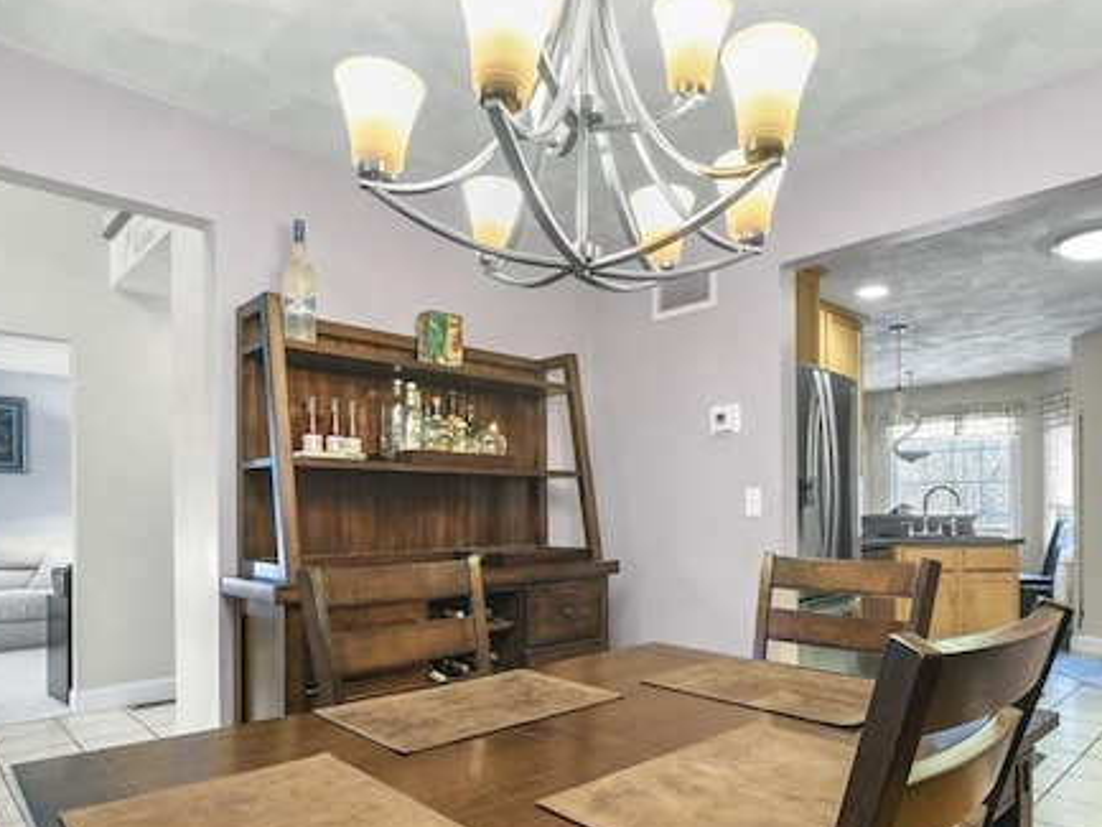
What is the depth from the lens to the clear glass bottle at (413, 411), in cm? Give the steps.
Edges: (413, 381), (412, 450)
Physical size across the view ≈ 25.4 cm
Size in pixels = √((413 - 412)² + (450 - 381)²) = 69 px
Focal length ≈ 740 px
Depth = focal length · physical size / size in pixels = 740 · 25.4 / 69 = 272.4 cm
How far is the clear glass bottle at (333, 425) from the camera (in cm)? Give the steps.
Edges: (333, 397), (333, 453)
Physical size across the view ≈ 20.3 cm
Size in pixels = 453 - 397 = 56 px
Depth = focal length · physical size / size in pixels = 740 · 20.3 / 56 = 268.2 cm
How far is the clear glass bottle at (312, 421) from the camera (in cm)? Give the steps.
Edges: (312, 395), (312, 455)
Physical size across the view ≈ 20.3 cm
Size in pixels = 455 - 395 = 60 px
Depth = focal length · physical size / size in pixels = 740 · 20.3 / 60 = 250.4 cm
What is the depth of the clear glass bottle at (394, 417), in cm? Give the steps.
Edges: (394, 378), (393, 458)
Physical size across the view ≈ 29.0 cm
Size in pixels = √((394 - 393)² + (458 - 378)²) = 80 px
Depth = focal length · physical size / size in pixels = 740 · 29.0 / 80 = 268.2 cm
